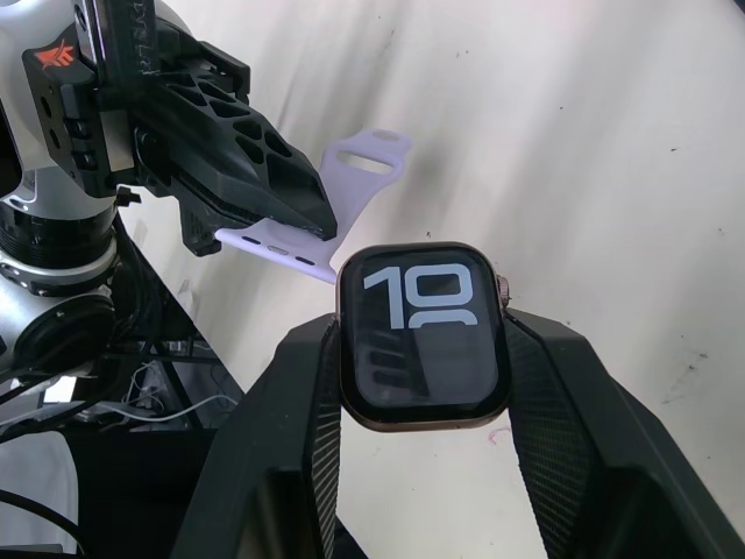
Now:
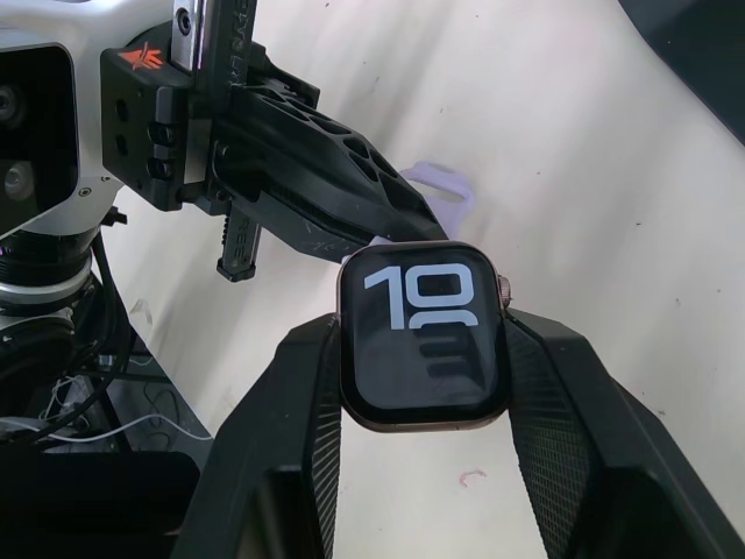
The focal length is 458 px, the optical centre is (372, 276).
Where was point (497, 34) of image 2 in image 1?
out of view
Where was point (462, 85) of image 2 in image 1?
[451, 33]
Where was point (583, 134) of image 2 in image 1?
[568, 66]
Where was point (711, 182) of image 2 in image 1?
[700, 98]
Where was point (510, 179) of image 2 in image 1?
[497, 123]
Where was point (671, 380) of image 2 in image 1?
[655, 315]
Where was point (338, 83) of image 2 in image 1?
[339, 49]
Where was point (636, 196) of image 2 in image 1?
[621, 124]
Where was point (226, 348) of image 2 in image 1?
[249, 318]
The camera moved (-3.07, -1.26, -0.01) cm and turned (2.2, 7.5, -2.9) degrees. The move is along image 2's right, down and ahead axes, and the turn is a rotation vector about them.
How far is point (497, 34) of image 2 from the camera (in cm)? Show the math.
Same point in image 1: out of view, so can't triangulate
Estimated depth ≈ 22.5 cm
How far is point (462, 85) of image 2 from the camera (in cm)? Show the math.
Same point in image 1: (451, 33)
Lens distortion: small
With the camera's turn undone = (451, 33) rotated by (-2.2, -7.5, 2.9) degrees = (401, 61)
Parallax in x = 401 − 462 = -61 px
Pixels from centre = 401 − 372 = 29 px
Depth = (focal length × move right − pixels from centre × move ahead) / parallax = (458 × (-3.07) − 29 × (-0.01)) / (-61) = (-1406.06 − (-0.29)) / (-61) = -1405.77 / (-61) = 23.0 cm
